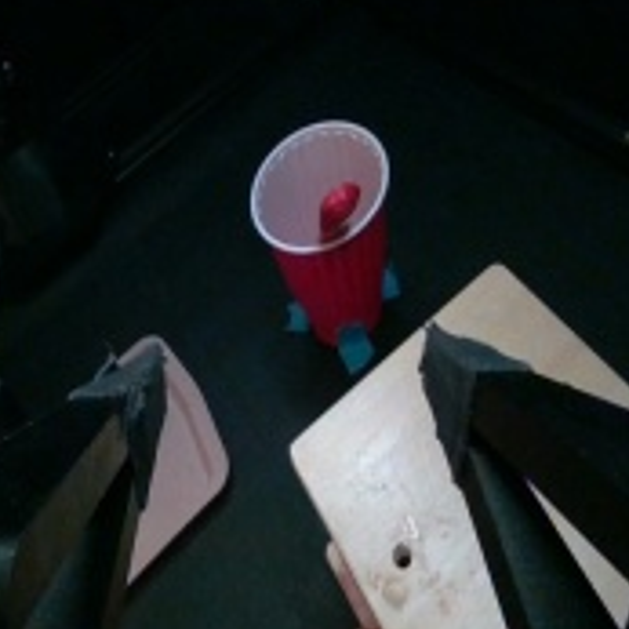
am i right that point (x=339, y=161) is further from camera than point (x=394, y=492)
yes
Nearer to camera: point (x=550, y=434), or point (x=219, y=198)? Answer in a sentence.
Of point (x=550, y=434) and point (x=219, y=198), the one in front from the camera's view is point (x=550, y=434).
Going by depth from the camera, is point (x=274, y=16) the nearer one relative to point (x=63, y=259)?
no
